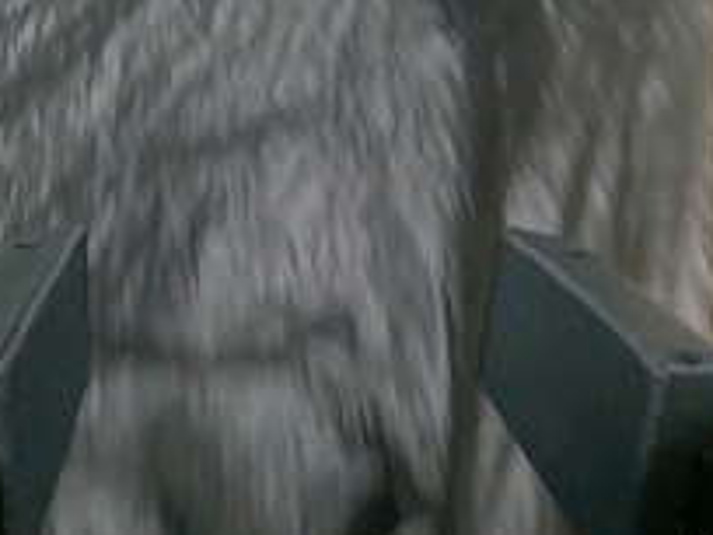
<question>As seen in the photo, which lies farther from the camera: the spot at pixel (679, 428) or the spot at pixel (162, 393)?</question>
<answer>The spot at pixel (162, 393).</answer>
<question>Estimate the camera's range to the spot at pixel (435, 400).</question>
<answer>Approx. 14.3 centimetres.</answer>
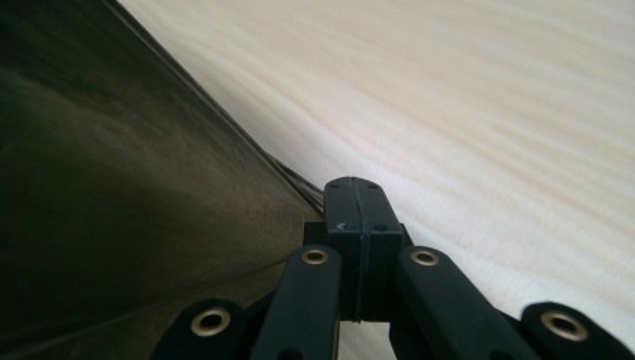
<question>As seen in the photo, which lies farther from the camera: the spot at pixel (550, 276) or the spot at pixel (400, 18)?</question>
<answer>The spot at pixel (400, 18).</answer>
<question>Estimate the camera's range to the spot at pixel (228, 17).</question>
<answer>Approx. 27.2 centimetres.</answer>
